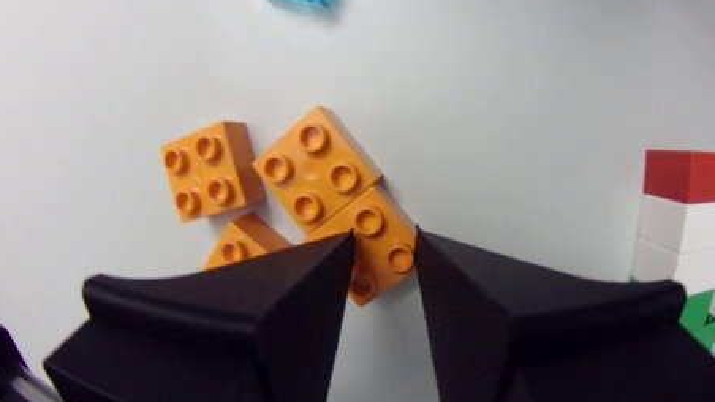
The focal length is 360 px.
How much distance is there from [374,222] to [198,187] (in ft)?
0.215

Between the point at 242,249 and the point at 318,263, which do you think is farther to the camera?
the point at 242,249

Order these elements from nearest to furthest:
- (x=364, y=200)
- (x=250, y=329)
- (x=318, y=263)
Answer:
1. (x=250, y=329)
2. (x=318, y=263)
3. (x=364, y=200)

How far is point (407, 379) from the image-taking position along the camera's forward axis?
148mm

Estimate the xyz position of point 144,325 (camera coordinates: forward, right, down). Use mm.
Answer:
(46, -32, 20)

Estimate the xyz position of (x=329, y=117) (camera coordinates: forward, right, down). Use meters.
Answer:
(0.117, -0.009, -0.027)

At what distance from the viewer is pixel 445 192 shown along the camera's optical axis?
131 mm

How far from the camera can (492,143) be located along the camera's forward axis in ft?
0.409

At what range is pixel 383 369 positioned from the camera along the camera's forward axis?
0.486 ft

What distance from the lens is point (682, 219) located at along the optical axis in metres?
0.091

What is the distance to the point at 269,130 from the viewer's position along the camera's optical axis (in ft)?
0.446

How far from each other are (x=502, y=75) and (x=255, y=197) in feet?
0.338

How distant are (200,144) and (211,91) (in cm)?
3.2

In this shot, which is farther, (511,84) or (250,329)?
(511,84)

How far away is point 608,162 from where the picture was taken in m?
0.119

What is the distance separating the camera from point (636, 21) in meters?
0.105

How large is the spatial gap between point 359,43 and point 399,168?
4.9 cm

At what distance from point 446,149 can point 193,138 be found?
0.093 m

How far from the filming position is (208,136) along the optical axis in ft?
0.383

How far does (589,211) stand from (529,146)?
0.127ft

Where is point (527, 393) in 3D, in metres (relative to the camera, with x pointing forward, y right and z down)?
(0.041, 0.022, 0.028)

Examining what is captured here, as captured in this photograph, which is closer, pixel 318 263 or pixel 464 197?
pixel 318 263

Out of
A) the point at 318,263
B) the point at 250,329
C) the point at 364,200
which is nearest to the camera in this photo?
the point at 250,329
